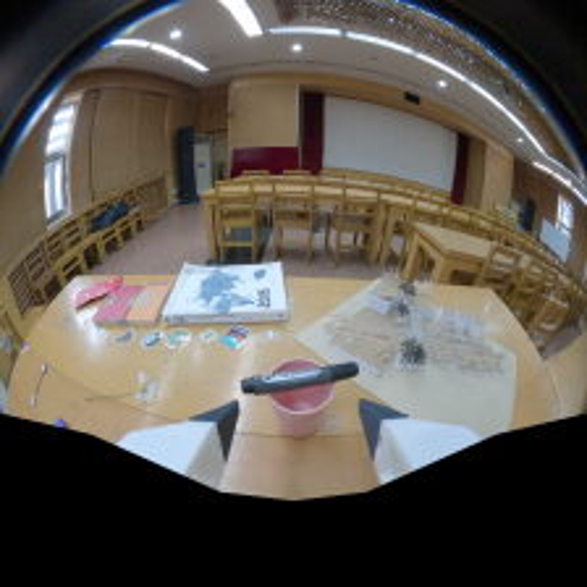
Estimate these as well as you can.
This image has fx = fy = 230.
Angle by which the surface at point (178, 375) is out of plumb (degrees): 90°
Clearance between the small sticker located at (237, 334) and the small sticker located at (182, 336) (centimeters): 7.1cm
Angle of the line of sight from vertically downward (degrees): 55°
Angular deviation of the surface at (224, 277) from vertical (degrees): 89°
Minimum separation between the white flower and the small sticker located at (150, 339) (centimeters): 9.3cm
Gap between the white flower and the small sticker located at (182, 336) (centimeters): 9.2cm
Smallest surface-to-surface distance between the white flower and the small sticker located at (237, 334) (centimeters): 16.0cm
